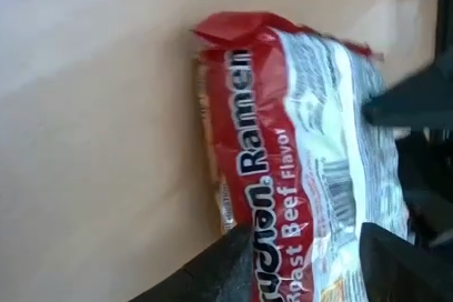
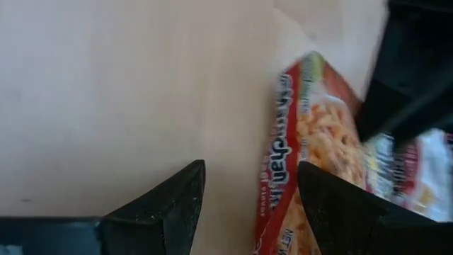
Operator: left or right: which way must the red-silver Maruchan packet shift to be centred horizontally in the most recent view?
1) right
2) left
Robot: 2
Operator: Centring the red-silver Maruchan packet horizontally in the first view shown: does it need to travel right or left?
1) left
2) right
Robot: 1
